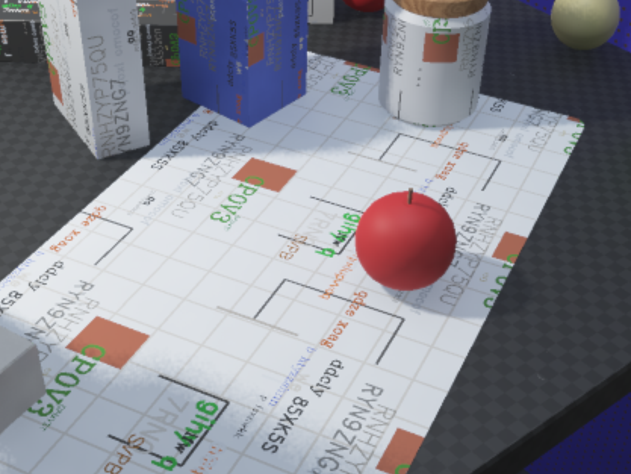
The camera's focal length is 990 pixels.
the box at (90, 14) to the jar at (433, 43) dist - 24cm
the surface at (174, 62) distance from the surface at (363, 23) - 18cm
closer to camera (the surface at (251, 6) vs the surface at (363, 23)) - the surface at (251, 6)
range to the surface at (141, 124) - 71cm
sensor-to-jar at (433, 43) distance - 70cm
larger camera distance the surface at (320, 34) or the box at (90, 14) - the surface at (320, 34)
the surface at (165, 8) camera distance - 82cm
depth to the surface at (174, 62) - 81cm
